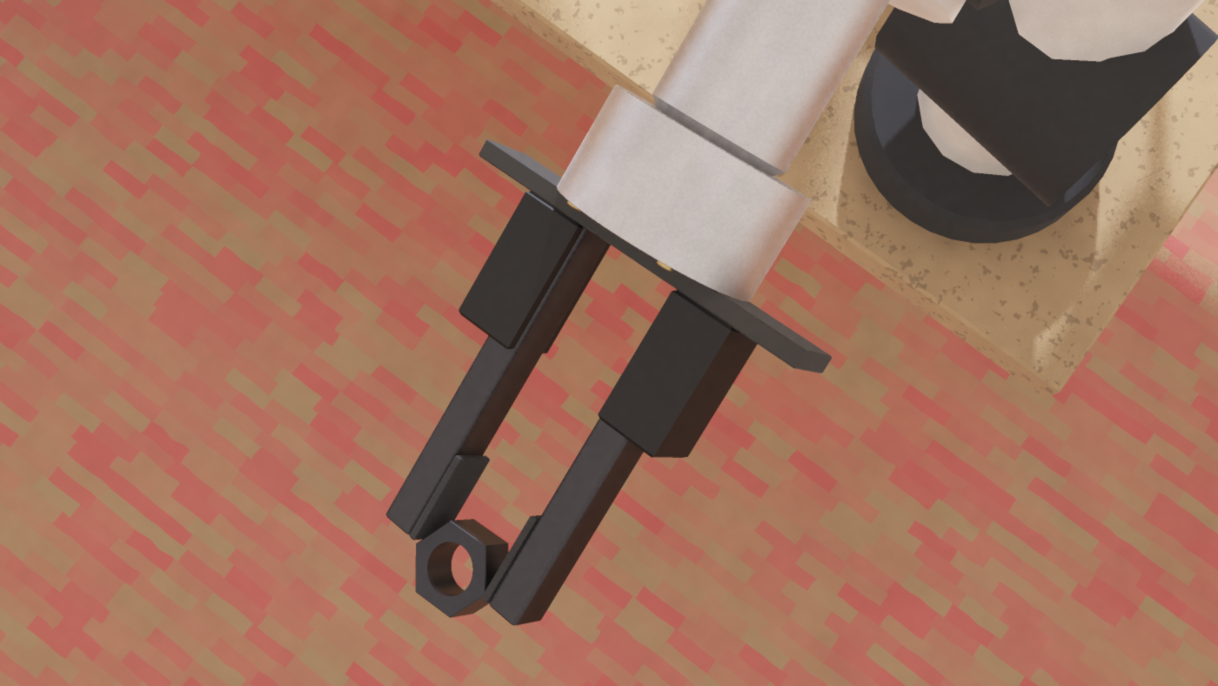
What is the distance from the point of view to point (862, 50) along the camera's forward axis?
782mm

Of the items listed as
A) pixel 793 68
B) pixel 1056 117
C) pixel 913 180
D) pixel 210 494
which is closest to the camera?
pixel 793 68

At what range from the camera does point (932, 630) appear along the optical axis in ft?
4.877

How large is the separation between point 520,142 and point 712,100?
1219 millimetres

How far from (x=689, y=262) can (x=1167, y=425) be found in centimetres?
129.2

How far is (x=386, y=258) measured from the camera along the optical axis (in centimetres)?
156.0

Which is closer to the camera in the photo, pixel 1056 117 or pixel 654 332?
pixel 654 332

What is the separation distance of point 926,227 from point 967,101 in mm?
123

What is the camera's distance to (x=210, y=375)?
5.043 feet

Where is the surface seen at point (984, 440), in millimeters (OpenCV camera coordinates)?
(410, 106, 1523)

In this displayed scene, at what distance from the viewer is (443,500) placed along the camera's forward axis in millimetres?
432

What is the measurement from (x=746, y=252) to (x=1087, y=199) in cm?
44.4

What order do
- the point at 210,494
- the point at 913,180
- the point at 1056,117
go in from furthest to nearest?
the point at 210,494 → the point at 913,180 → the point at 1056,117

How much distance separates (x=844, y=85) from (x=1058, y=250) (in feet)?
0.486

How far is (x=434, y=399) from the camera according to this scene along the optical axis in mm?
1532

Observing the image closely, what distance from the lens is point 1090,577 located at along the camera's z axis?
1.496 metres

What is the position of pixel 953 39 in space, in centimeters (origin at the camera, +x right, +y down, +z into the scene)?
(15.5, -13.7, 62.8)

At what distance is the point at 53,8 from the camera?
1.614 meters

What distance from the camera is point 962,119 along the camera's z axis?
2.166ft

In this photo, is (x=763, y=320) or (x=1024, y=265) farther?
(x=1024, y=265)

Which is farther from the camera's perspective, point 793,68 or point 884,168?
point 884,168

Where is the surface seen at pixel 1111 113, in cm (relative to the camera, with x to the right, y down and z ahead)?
(21.8, -10.0, 60.6)
